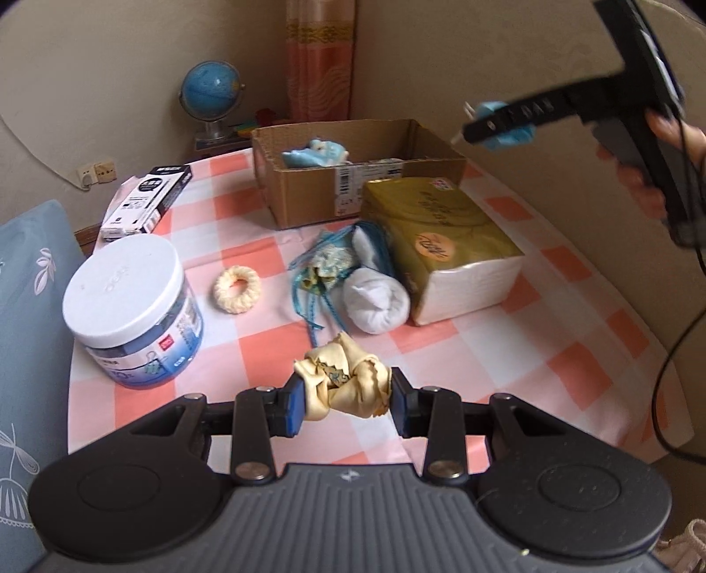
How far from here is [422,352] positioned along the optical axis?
245 millimetres

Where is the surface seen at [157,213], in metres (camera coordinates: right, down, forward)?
(-0.229, -0.099, 0.336)

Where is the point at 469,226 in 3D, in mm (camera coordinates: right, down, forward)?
(100, -58, 256)

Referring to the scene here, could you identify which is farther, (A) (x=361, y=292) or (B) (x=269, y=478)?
(A) (x=361, y=292)

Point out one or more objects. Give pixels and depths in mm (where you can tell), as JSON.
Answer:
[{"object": "white rolled sock", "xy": [375, 300], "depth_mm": 231}, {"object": "white-lidded jar", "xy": [130, 308], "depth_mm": 171}, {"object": "gold tissue pack", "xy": [441, 246], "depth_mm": 236}, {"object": "black-and-white carton", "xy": [147, 201], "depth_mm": 340}, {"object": "blue-corded pouch", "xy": [321, 269], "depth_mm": 267}, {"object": "cream ring scrunchie", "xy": [237, 290]}]

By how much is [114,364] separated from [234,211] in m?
0.236

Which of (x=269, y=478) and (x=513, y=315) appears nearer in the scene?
(x=269, y=478)

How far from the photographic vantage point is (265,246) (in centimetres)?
31.8

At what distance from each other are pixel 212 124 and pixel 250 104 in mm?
207

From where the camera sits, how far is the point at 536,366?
236 mm

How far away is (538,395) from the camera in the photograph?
217 millimetres

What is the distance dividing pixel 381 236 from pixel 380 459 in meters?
0.177

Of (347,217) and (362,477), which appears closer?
(362,477)

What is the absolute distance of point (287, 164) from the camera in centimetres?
30.7

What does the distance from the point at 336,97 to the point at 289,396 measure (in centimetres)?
93.8

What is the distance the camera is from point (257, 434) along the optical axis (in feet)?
0.242

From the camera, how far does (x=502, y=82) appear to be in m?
0.385

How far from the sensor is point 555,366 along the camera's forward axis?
0.235 m
